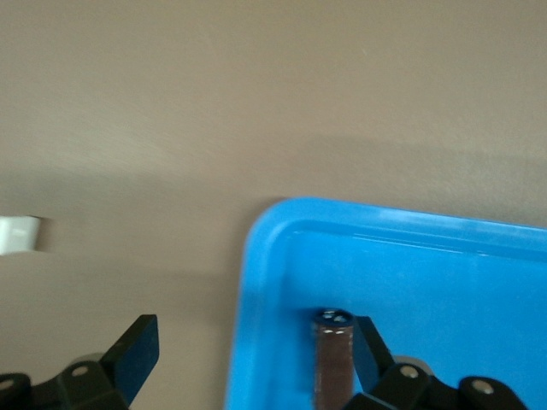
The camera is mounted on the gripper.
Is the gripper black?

Yes, it's black.

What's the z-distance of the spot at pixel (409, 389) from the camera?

Approx. 3.8 inches.

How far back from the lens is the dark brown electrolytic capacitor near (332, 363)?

Approx. 7.9 inches.

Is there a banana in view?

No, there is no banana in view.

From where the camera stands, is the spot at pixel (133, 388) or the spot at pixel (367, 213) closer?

The spot at pixel (133, 388).

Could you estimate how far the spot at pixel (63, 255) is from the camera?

Approx. 9.2 inches.

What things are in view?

Blue tray, brown cylinder, black gripper fingers, white object, beige surface

